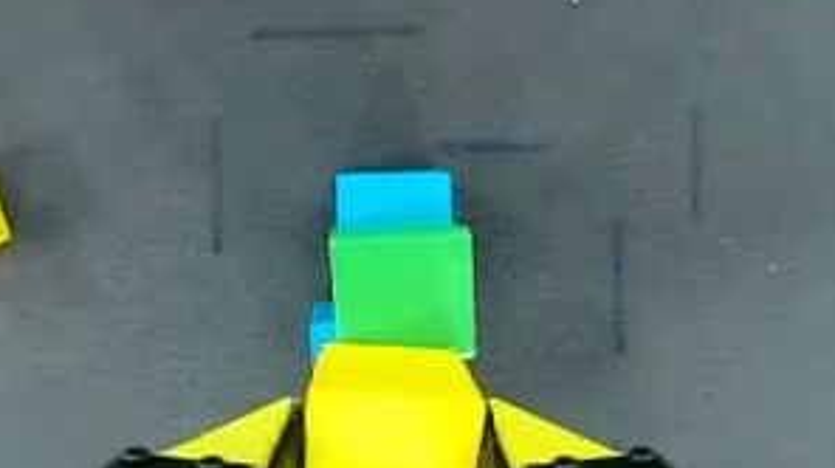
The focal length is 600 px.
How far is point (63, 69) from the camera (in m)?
0.168
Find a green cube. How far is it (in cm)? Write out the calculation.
Location: (401, 280)
Endpoints: (334, 290), (472, 290)
Span in the image = 472 - 334 = 138 px
Physical span ≈ 2.9 cm
Distance from the camera = focal length * physical span / span in the image = 600 * 2.9 / 138 = 12.6 cm
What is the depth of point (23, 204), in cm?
16.8
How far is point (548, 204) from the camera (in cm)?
18.7
